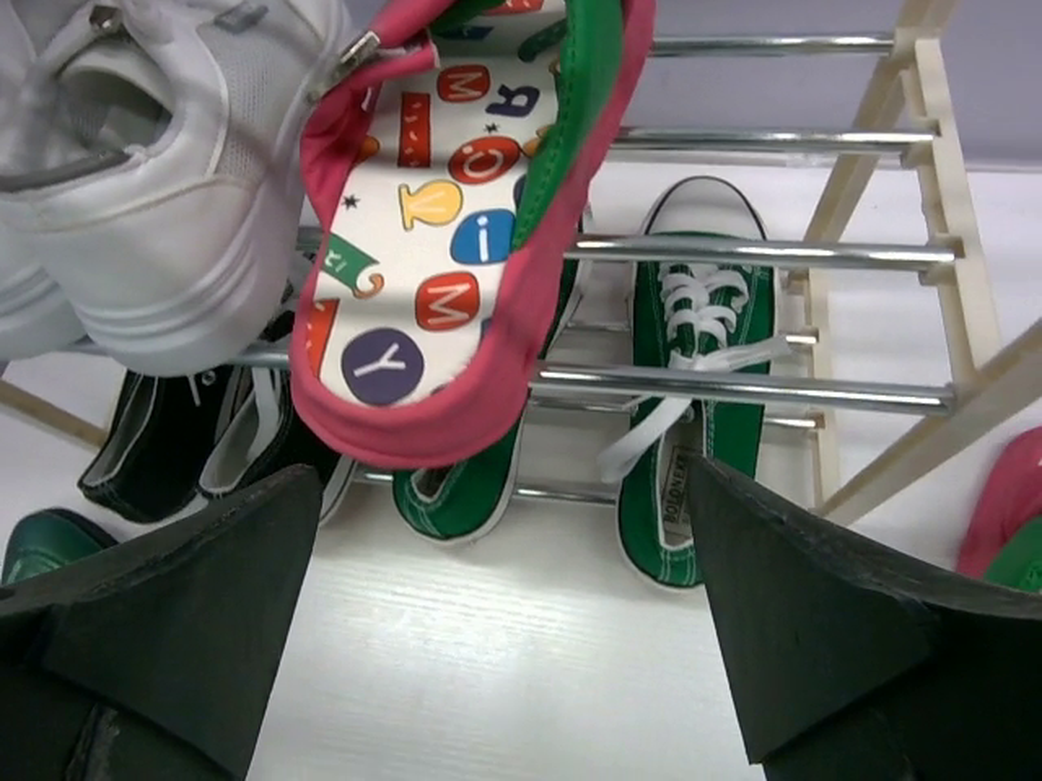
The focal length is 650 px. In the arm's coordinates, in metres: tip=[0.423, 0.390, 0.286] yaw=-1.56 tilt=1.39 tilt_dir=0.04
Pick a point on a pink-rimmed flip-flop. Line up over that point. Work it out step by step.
Pink-rimmed flip-flop: pixel (1011, 497)
Spot straight below the gripper: (577, 645)
Error right in the image ≈ 0.241 m
Error up in the image ≈ 0.063 m
Image right, in the arm's axes = (cos(yaw), sin(yaw)) = (cos(-1.56), sin(-1.56)) = (0.011, -1.000)
Image up, in the arm's axes = (-sin(yaw), cos(yaw)) = (1.000, 0.011)
Move = error right · image right + error up · image up = 0.241 · (0.011, -1.000) + 0.063 · (1.000, 0.011) = (0.066, -0.240) m
New position = tip + move = (0.423, 0.390) + (0.066, -0.240) = (0.489, 0.150) m
Distance to move = √(0.066² + (-0.240)²) = 0.249 m
Already lined up (within 0.02 m)? 0.249 ≥ 0.02, so no
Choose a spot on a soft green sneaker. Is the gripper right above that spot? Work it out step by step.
Soft green sneaker: pixel (458, 503)
Spot straight below the gripper: (577, 645)
Error right in the image ≈ -0.050 m
Error up in the image ≈ 0.055 m
Image right, in the arm's axes = (cos(yaw), sin(yaw)) = (cos(-1.56), sin(-1.56)) = (0.011, -1.000)
Image up, in the arm's axes = (-sin(yaw), cos(yaw)) = (1.000, 0.011)
Move = error right · image right + error up · image up = -0.050 · (0.011, -1.000) + 0.055 · (1.000, 0.011) = (0.054, 0.051) m
New position = tip + move = (0.423, 0.390) + (0.054, 0.051) = (0.477, 0.441) m
Distance to move = √(0.054² + 0.051²) = 0.074 m
Lined up (within 0.02 m)? 0.074 ≥ 0.02, so no
